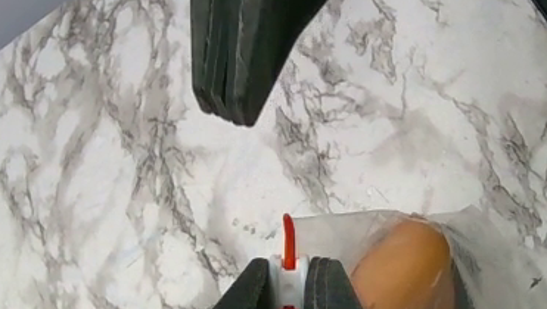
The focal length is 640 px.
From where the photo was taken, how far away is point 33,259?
1.984 feet

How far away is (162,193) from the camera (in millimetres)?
556

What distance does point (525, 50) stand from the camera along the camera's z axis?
0.44 meters

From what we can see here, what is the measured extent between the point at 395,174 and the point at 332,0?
0.18m

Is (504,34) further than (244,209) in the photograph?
No

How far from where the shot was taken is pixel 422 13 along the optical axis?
0.49 meters

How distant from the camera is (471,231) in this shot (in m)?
0.41

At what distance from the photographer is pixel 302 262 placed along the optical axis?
14.0cm

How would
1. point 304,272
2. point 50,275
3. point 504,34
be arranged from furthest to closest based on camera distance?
point 50,275, point 504,34, point 304,272

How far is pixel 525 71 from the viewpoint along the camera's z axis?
43.0 cm

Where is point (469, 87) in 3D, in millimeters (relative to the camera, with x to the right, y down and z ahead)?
(140, -47, 448)

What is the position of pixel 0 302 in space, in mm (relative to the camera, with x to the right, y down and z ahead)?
(-252, 138, 605)

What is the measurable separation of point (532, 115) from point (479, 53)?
0.07m

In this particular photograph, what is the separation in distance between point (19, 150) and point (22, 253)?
0.12 m

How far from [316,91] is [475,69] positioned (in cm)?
12.7

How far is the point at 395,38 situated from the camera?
49.7 cm

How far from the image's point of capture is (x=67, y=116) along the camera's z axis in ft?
2.18

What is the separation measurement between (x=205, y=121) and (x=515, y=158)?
0.27 meters

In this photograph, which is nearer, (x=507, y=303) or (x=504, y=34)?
(x=507, y=303)

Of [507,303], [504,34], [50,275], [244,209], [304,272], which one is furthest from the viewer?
[50,275]

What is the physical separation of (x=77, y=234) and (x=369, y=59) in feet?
1.00

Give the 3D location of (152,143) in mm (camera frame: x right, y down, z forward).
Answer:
(-107, -9, 586)
